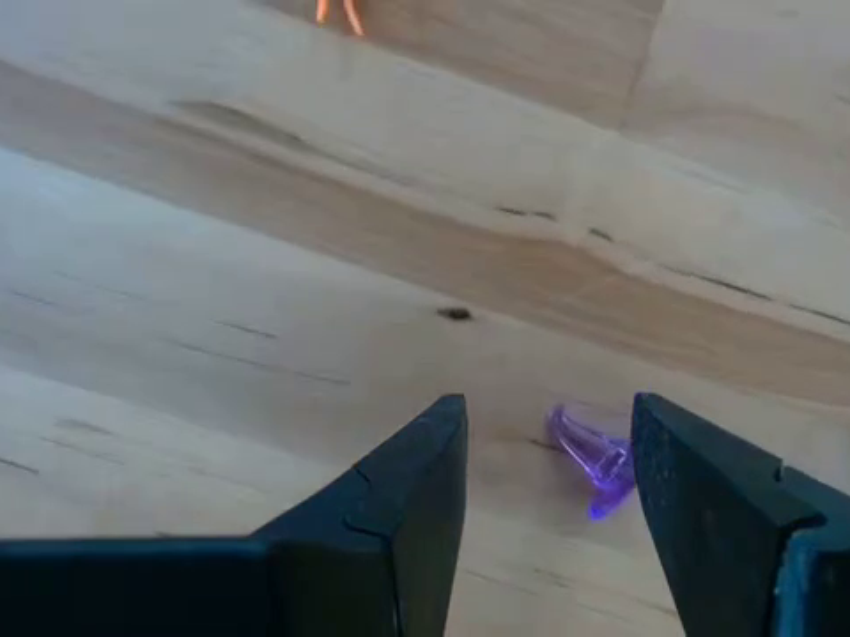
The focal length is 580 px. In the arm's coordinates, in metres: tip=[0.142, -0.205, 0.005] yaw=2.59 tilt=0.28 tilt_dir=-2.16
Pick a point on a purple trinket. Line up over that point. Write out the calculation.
Purple trinket: pixel (590, 455)
Going straight down, the gripper lands at: (550, 395)
Offset right in the image ≈ 0.009 m
Offset up in the image ≈ -0.014 m
Image right, in the arm's axes = (cos(yaw), sin(yaw)) = (cos(2.59), sin(2.59)) = (-0.852, 0.524)
Image up, in the arm's axes = (-sin(yaw), cos(yaw)) = (-0.524, -0.852)
Move = offset right × image right + offset up × image up = 0.009 × (-0.852, 0.524) + (-0.014) × (-0.524, -0.852) = (0.000, 0.017) m
New position = tip + move = (0.142, -0.205) + (0.000, 0.017) = (0.142, -0.188) m
Distance to move = √(0.000² + 0.017²) = 0.017 m
Lined up before the move (within 0.02 m)? 0.017 < 0.02, so yes
